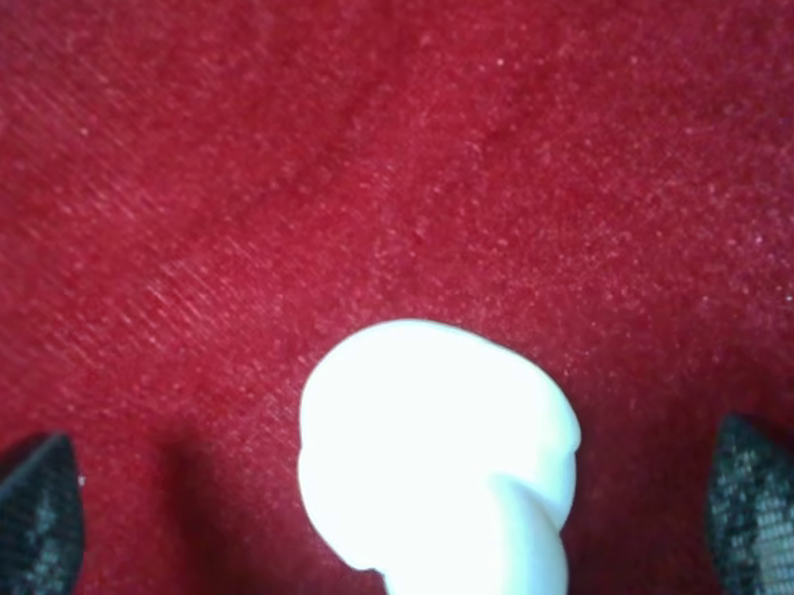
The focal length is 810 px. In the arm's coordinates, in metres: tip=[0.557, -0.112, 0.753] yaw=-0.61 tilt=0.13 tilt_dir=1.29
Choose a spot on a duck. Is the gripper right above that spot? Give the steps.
Duck: pixel (437, 466)
Going straight down, the gripper lands at: (394, 478)
Error right in the picture ≈ 0.006 m
Error up in the picture ≈ 0.003 m
Picture right, in the arm's axes = (cos(yaw), sin(yaw)) = (cos(-0.61), sin(-0.61)) = (0.820, -0.573)
Picture up, in the arm's axes = (-sin(yaw), cos(yaw)) = (0.573, 0.820)
Move = error right × picture right + error up × picture up = 0.006 × (0.820, -0.573) + 0.003 × (0.573, 0.820) = (0.007, -0.001) m
Goal = tip + move = (0.557, -0.112) + (0.007, -0.001) = (0.564, -0.113) m
Length of the move = √(0.007² + (-0.001)²) = 0.007 m
Lined up (within 0.02 m)? 0.007 < 0.02, so yes
